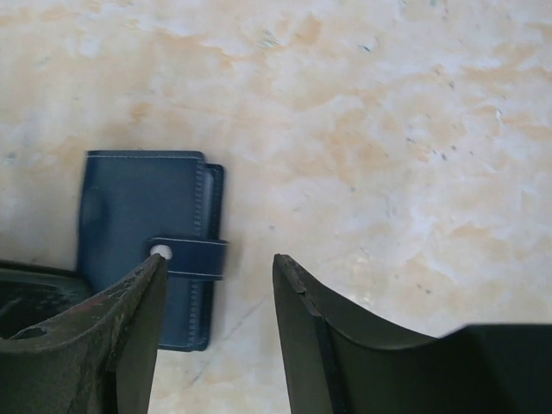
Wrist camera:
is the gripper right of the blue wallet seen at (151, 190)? Yep
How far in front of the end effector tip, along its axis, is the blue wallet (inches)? About 2.2 inches
